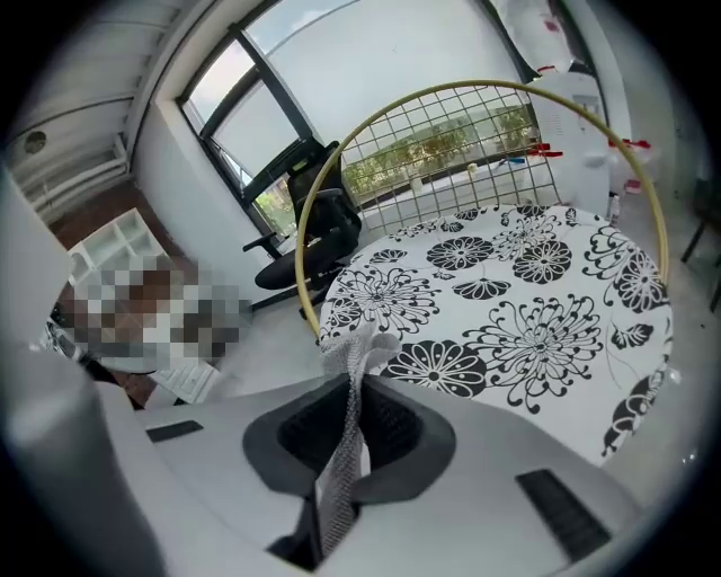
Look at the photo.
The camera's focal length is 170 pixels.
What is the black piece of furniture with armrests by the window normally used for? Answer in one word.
Sitting
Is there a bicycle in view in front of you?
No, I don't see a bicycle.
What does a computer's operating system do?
It manages the computer's hardware and lets other programs run on it.
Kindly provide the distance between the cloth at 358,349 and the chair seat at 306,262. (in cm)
58.2 cm
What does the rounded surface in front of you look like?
It is white with a black floral pattern.
